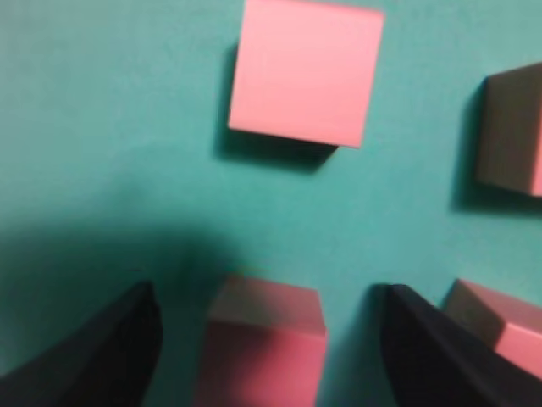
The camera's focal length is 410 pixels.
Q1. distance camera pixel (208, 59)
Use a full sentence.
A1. Seen from the camera, pixel (208, 59) lies at a depth of 123 mm.

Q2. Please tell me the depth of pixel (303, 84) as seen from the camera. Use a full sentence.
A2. Along the camera's viewing axis, pixel (303, 84) is 95 mm out.

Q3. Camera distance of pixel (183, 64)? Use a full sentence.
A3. The range from the camera to pixel (183, 64) is 124 mm.

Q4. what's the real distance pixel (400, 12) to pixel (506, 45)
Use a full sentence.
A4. Going straight from pixel (400, 12) to pixel (506, 45) covers 32 mm.

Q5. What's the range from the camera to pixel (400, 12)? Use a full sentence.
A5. Seen from the camera, pixel (400, 12) lies at a depth of 120 mm.

